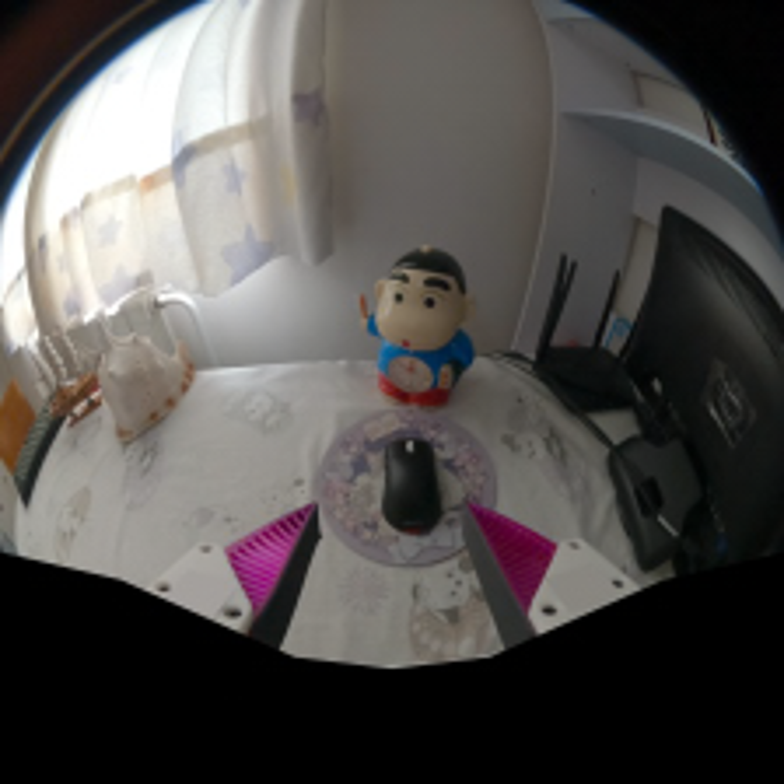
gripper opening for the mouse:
5.6 cm.
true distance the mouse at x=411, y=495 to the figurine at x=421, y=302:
21.5 cm.
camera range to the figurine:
33.5 cm.
